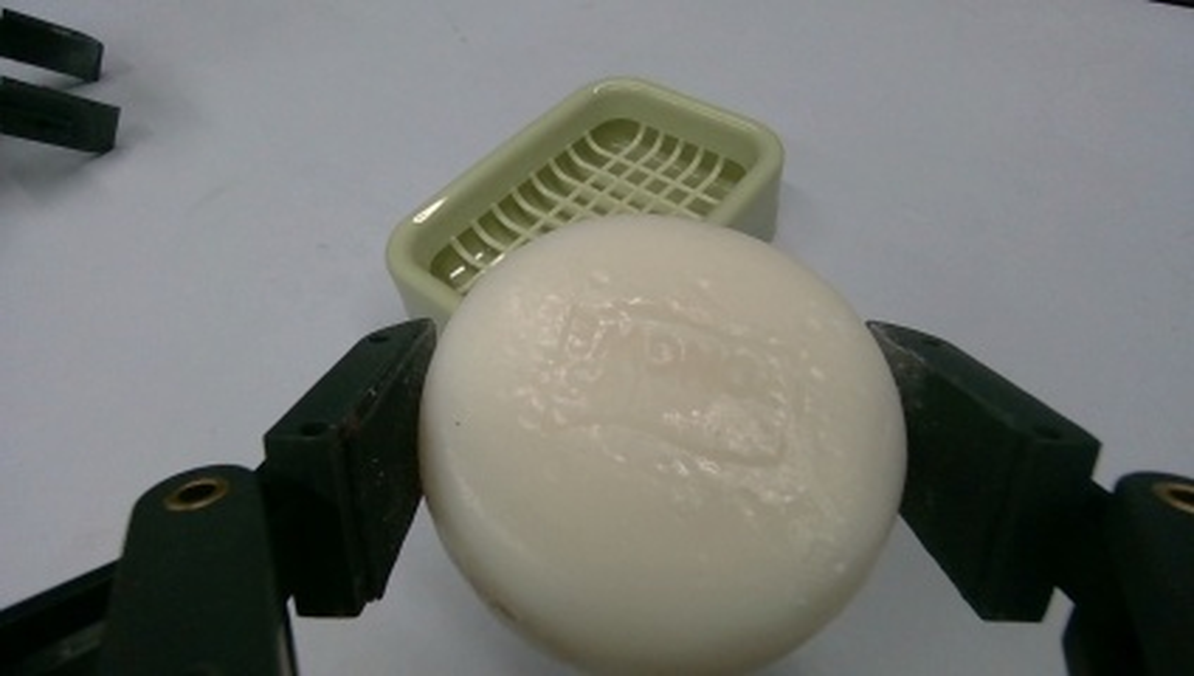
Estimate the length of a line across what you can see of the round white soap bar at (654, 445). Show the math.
Physical size ≈ 6.2 cm
Opposite edges: (420, 445), (902, 445)
Apparent size = 902 - 420 = 482 px
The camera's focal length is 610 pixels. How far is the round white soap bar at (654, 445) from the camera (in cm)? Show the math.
Depth = focal length · physical size / apparent size = 610 · 6.2 / 482 = 7.8 cm
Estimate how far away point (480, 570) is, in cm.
7.2
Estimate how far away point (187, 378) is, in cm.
20.6
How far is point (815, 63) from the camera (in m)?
0.282
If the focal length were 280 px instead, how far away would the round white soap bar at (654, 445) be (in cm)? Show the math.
Depth = focal length · physical size / apparent size = 280 · 6.2 / 482 = 3.6 cm
